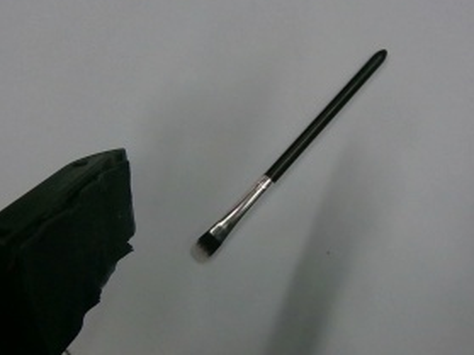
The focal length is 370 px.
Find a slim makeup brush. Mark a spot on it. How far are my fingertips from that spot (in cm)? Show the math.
Where the fingertips would meet: pixel (310, 175), depth ≈ 11.4 cm
Slim makeup brush: pixel (209, 242), depth ≈ 18.9 cm
Forward = object depth - fingertip depth = 18.9 - 11.4 = 7.5 cm
Right of the fingertips ≈ -4.5 cm
Down from the fingertips ≈ 3.9 cm
Straight-line distance = sqrt(forward^2 + right^2 + down^2) = sqrt(7.5^2 + (-4.5)^2 + 3.9^2) = 9.6 cm
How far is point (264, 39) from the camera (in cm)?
22.9
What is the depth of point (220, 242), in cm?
18.9
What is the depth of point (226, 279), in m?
0.184
